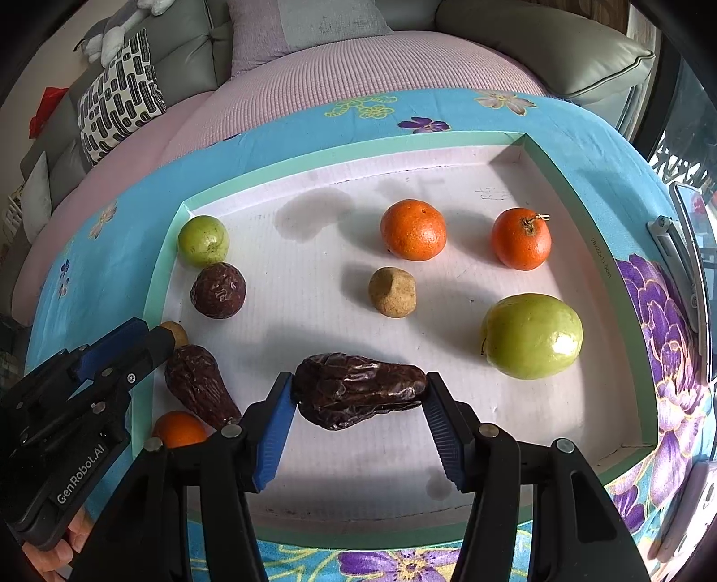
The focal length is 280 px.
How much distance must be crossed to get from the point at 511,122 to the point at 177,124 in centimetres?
73.8

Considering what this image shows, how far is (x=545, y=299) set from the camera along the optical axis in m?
0.10

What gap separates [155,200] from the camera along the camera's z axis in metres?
0.26

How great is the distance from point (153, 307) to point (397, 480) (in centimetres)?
18.7

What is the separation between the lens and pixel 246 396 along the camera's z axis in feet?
0.46

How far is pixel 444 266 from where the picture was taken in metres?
0.15

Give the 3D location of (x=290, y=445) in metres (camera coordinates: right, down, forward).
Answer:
(-0.035, 0.071, 0.127)

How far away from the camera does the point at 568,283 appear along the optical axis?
0.13m

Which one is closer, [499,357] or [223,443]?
[223,443]

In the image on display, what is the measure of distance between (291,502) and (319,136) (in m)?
0.29

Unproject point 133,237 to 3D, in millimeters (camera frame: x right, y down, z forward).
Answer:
(-268, -84, 240)

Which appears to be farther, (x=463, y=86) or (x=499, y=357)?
(x=463, y=86)

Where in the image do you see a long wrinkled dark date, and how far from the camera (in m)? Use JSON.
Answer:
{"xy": [359, 393], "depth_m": 0.099}

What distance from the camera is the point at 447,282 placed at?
146mm

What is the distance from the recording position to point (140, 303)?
0.637 ft

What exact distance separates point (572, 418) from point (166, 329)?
233 millimetres

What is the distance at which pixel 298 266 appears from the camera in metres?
0.17

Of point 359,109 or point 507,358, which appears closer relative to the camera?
point 507,358
